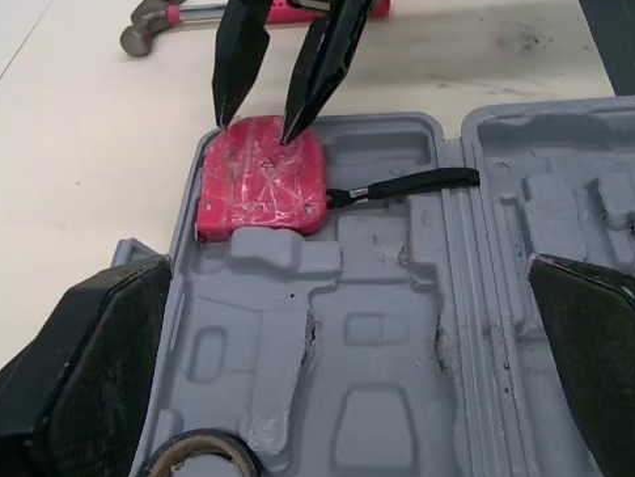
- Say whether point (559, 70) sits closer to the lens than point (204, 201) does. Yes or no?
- no
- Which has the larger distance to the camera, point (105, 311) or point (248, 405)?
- Probably point (248, 405).
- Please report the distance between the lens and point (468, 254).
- Close to 0.202 metres.
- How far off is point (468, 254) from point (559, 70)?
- About 0.144 metres.
